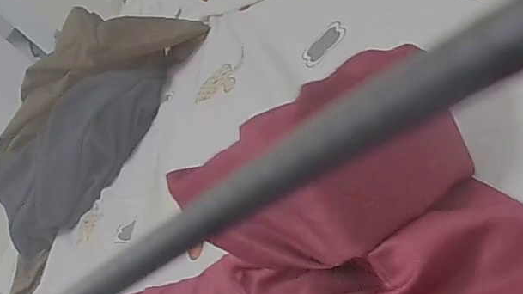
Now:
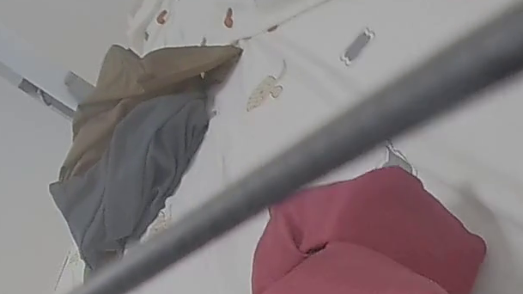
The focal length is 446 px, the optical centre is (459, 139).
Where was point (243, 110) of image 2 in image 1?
[192, 100]
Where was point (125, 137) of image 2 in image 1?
[65, 115]
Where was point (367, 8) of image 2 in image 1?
out of view
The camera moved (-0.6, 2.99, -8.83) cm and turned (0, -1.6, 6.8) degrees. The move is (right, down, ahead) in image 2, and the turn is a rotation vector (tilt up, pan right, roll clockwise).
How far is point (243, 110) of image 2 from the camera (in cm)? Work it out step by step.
In image 1: (192, 100)
Lens distortion: too large to triangulate
Estimated depth ≈ 55.7 cm
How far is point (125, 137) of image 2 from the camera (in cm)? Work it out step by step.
In image 1: (65, 115)
Lens distortion: too large to triangulate
Estimated depth ≈ 55.7 cm
